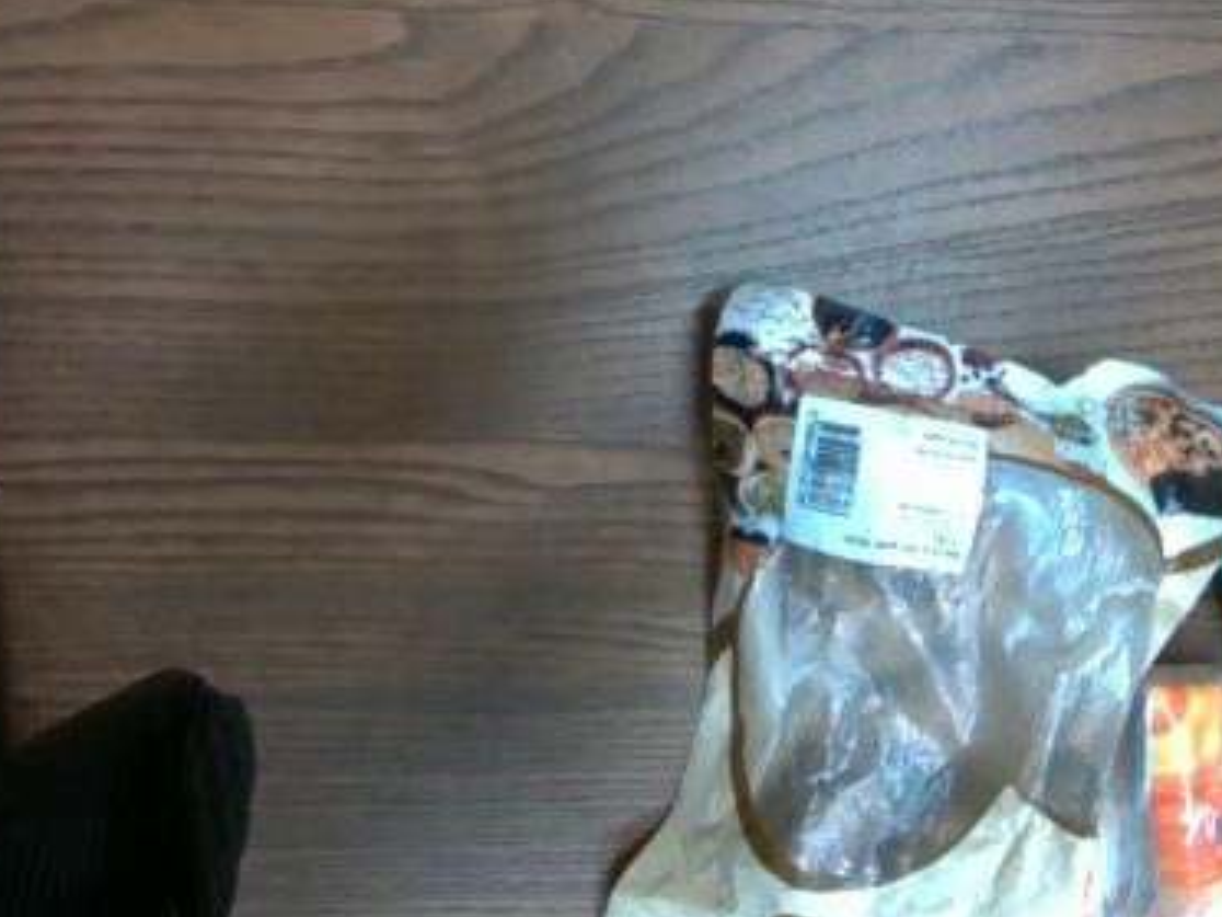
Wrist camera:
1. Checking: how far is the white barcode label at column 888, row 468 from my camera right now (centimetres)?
Estimated at 27.0 cm.
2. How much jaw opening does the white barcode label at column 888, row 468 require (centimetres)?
That'd be about 4.8 cm.
